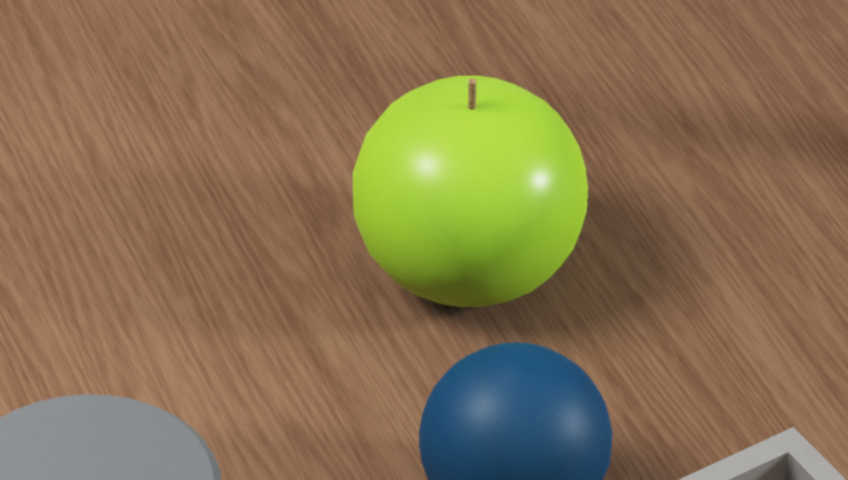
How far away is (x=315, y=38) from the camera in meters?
1.051

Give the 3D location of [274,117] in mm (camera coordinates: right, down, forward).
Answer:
(-49, -41, 1019)

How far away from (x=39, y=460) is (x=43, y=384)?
0.559 feet

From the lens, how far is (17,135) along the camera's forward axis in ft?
3.318

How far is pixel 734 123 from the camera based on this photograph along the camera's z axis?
3.344 feet

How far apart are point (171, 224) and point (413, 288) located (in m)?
0.093

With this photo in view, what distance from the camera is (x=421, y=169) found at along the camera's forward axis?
91.0 cm

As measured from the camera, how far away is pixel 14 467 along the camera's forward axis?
75.3 centimetres

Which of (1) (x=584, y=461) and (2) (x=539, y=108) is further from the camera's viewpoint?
(2) (x=539, y=108)

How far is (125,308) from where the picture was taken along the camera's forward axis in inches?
37.38

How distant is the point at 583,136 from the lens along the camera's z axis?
1013mm

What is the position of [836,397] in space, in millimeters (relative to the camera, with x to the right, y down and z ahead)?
(124, 47, 923)

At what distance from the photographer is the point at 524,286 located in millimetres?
928

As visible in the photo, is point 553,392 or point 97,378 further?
point 97,378

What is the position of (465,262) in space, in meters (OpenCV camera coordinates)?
(0.012, 0.007, 0.913)

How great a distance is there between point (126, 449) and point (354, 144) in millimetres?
269

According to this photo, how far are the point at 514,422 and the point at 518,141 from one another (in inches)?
4.15

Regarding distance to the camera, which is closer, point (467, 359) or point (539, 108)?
point (467, 359)

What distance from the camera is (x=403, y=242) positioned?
91.6 cm

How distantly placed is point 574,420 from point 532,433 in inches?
0.53

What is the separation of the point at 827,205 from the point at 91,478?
325 millimetres
